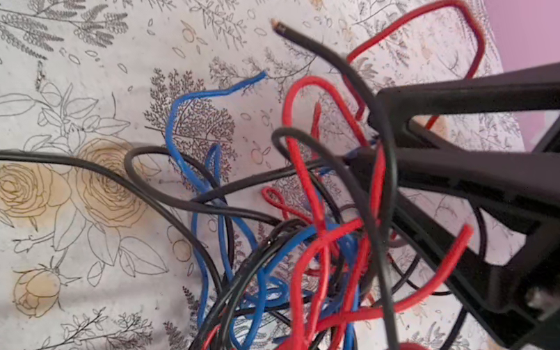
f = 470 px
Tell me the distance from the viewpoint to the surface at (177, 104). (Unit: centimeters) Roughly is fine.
23
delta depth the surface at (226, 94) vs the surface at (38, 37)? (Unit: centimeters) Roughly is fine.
8
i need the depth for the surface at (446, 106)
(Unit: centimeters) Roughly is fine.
19
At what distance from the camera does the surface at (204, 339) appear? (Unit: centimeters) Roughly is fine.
18
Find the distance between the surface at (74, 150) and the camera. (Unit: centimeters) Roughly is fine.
19
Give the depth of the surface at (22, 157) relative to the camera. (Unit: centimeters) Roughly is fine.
17
